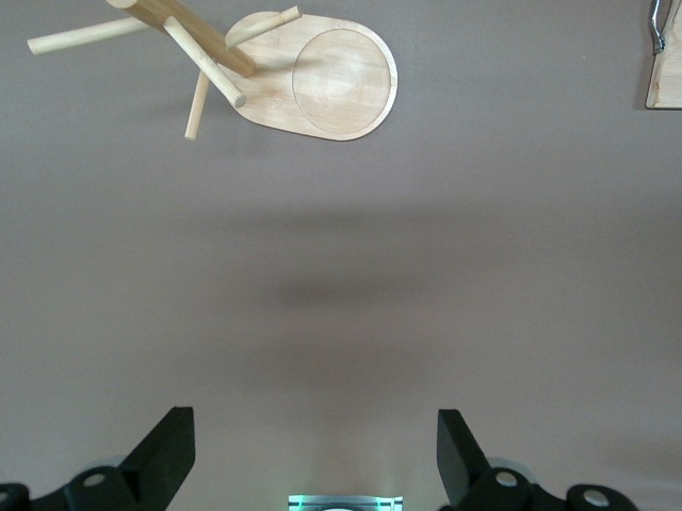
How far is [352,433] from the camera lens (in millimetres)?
658

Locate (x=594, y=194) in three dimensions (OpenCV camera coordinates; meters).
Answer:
(0.329, -0.087, 0.540)

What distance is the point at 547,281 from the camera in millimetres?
577

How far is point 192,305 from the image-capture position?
59.2 centimetres

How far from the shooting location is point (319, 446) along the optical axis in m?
0.667

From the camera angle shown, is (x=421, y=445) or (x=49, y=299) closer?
(x=49, y=299)

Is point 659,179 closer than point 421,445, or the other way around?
point 659,179

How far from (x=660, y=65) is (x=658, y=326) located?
35.5 centimetres

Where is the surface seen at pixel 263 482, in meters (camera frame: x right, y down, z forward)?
(-0.136, 0.376, 0.692)

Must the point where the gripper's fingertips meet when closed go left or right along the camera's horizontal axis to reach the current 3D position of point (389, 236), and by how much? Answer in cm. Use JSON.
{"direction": "right", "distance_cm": 7.1}

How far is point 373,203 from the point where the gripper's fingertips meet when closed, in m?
0.408

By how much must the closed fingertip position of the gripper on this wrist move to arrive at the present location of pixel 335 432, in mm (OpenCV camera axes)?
(-4, 214, 494)

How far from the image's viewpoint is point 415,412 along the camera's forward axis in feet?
2.116

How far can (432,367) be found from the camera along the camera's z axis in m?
0.620

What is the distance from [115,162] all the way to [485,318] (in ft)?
1.794

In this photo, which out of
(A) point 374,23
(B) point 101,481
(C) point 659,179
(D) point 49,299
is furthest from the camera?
(D) point 49,299

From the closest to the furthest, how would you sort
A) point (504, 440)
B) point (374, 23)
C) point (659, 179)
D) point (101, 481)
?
point (101, 481) → point (374, 23) → point (659, 179) → point (504, 440)

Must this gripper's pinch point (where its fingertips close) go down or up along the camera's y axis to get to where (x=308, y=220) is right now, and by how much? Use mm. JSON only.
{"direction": "up", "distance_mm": 115}

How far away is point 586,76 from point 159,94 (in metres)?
0.523

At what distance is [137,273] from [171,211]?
0.345 ft

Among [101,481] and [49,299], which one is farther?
[49,299]

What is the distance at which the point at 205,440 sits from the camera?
66.5 centimetres

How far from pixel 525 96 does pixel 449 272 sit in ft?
0.793

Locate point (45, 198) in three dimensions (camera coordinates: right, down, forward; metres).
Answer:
(-0.399, -0.082, 0.545)

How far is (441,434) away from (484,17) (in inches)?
19.61

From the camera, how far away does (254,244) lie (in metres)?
0.564

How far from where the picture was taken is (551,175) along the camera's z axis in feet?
1.747
